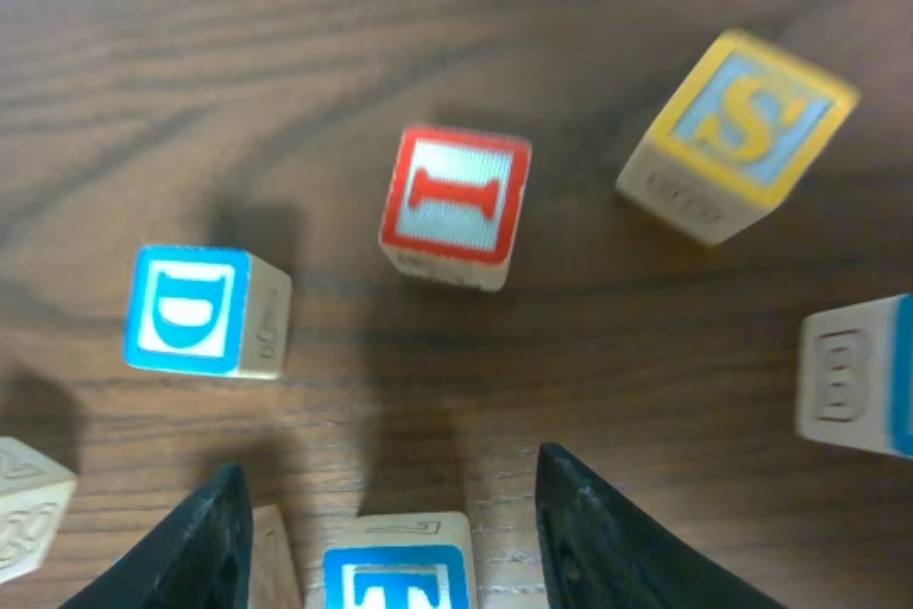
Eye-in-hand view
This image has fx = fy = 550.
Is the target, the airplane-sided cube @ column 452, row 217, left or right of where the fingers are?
right
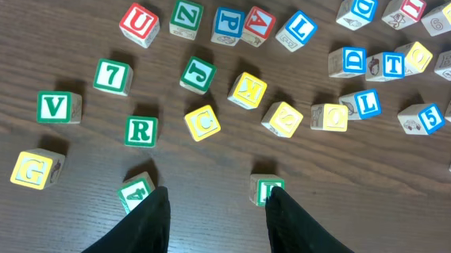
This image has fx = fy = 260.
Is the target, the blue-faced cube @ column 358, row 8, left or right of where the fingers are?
right
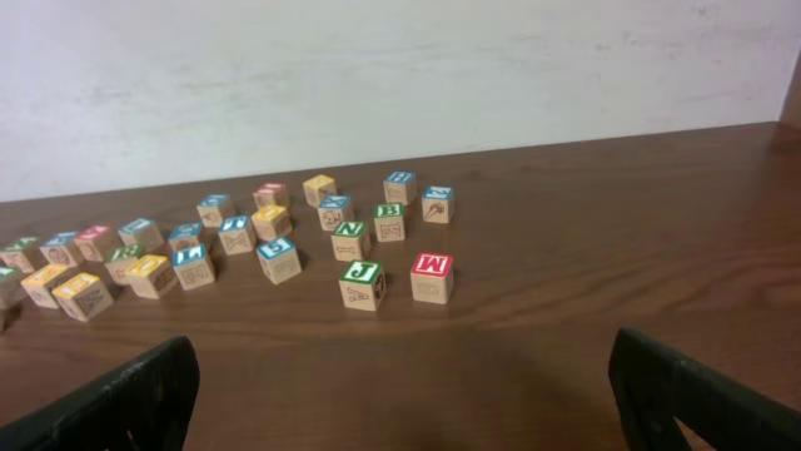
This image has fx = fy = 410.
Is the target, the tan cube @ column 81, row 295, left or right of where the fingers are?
left
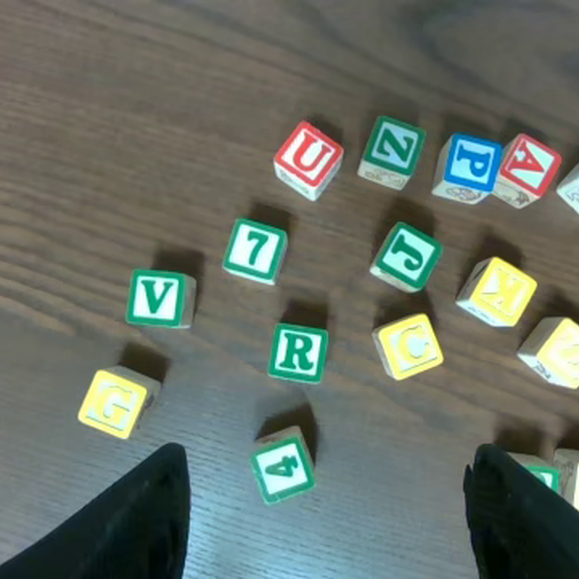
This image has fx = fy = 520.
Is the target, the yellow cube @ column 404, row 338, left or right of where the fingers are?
right
